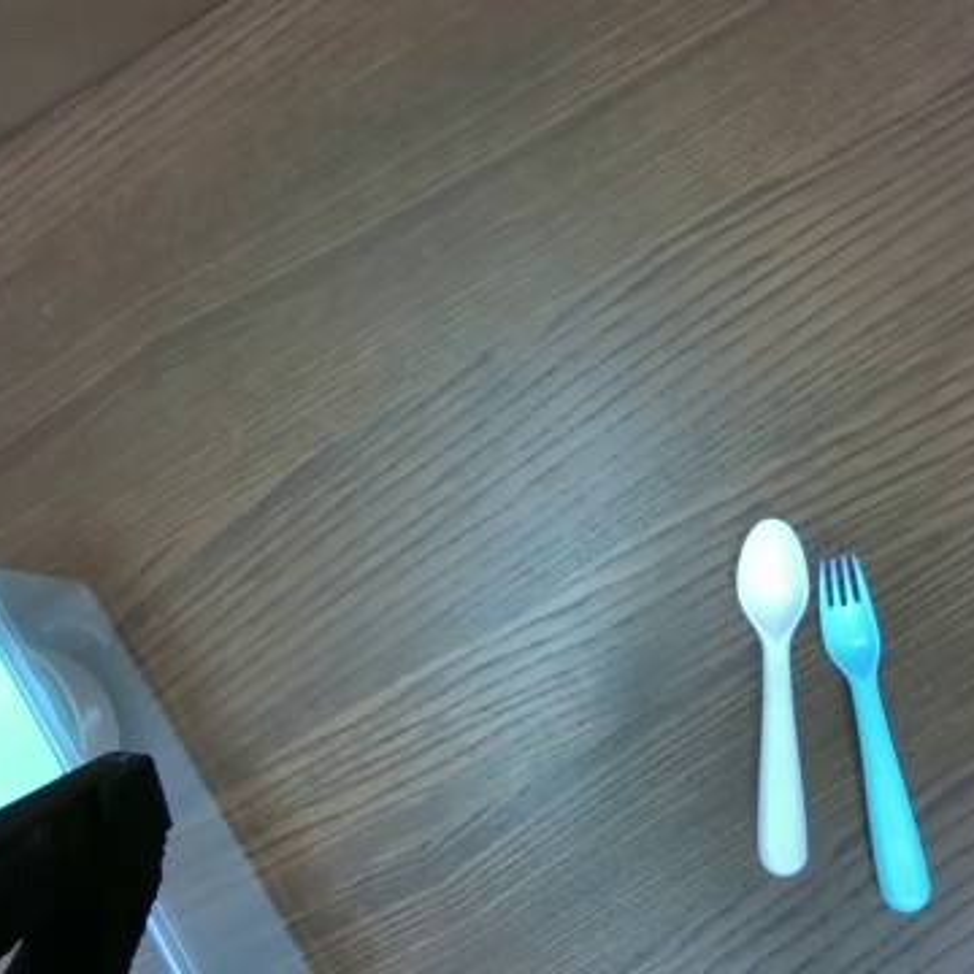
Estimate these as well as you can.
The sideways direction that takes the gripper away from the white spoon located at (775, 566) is left.
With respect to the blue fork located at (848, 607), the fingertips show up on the left side of the frame.
